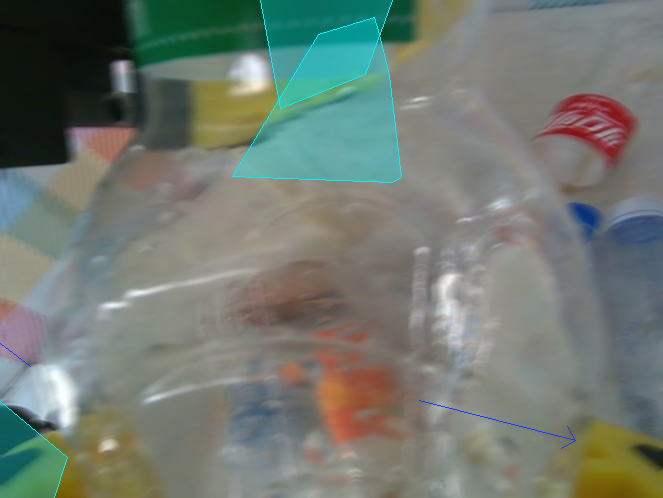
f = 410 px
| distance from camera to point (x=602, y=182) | 34 centimeters |
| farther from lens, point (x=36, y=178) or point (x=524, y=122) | point (x=36, y=178) |
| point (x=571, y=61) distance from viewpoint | 43 centimeters |
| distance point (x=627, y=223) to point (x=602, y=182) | 8 centimeters |
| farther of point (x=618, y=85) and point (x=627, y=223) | point (x=618, y=85) |
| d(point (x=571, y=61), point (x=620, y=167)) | 16 centimeters |
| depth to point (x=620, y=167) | 34 centimeters |
